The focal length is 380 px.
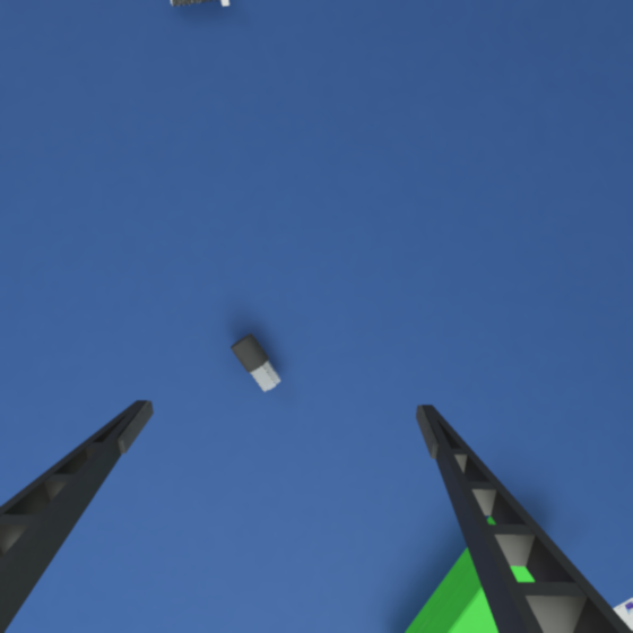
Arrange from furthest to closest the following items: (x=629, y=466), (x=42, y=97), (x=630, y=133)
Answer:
1. (x=629, y=466)
2. (x=630, y=133)
3. (x=42, y=97)

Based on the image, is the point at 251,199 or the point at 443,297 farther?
the point at 443,297

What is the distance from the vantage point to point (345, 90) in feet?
0.702

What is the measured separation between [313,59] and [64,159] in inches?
5.78

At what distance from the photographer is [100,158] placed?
20.5 cm

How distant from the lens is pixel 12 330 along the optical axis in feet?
0.699

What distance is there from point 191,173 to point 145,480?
0.189 metres

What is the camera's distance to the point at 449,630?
246 millimetres

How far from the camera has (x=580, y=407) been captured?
0.863ft

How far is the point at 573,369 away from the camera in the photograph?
258 mm

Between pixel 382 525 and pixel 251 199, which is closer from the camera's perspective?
pixel 251 199

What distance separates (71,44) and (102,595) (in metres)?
0.326

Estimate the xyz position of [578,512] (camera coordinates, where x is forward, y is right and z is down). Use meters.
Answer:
(0.276, 0.193, 0.144)

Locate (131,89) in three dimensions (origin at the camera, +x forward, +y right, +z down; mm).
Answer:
(202, -99, -122)

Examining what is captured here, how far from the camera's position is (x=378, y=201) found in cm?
22.6

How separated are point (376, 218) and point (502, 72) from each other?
0.113m

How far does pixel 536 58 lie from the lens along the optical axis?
223mm
